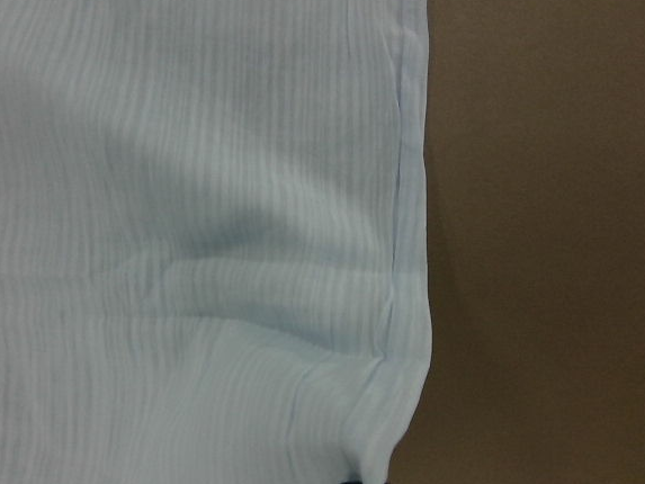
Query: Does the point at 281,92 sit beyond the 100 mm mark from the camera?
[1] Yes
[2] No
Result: [1] Yes
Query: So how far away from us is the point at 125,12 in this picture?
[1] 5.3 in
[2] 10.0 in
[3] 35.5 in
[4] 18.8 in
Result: [2] 10.0 in
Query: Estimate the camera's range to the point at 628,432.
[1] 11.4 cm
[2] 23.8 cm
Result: [2] 23.8 cm
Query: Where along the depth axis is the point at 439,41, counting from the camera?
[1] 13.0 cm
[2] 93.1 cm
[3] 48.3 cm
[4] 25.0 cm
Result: [4] 25.0 cm
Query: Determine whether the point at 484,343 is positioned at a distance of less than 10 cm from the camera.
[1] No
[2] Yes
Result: [1] No
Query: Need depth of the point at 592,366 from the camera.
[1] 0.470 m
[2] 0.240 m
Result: [2] 0.240 m
